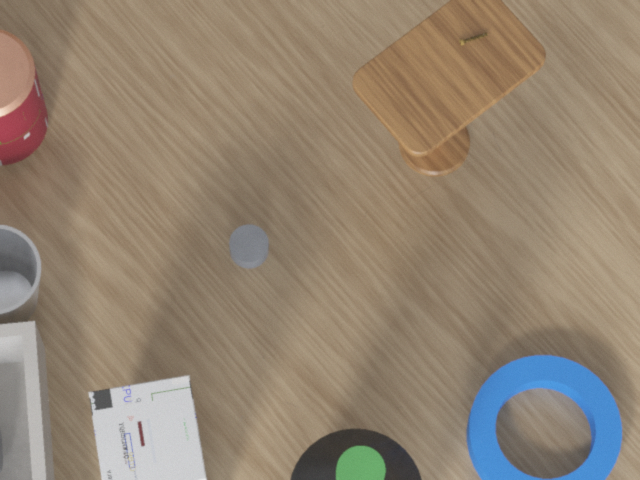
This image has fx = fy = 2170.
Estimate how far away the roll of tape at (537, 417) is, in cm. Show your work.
Actual span: about 11.4 cm
Edge pixels: (468, 417), (619, 417)
Apparent span = 619 - 468 = 151 px
Distance from the camera = focal length * actual span / apparent span = 2170 * 11.4 / 151 = 163.8 cm
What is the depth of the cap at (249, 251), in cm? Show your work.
Actual span: about 3.3 cm
Edge pixels: (249, 225), (249, 267)
Apparent span = 267 - 225 = 42 px
Distance from the camera = focal length * actual span / apparent span = 2170 * 3.3 / 42 = 170.5 cm
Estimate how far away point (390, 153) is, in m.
1.72
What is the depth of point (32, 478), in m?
1.56
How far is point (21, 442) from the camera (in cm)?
164.2
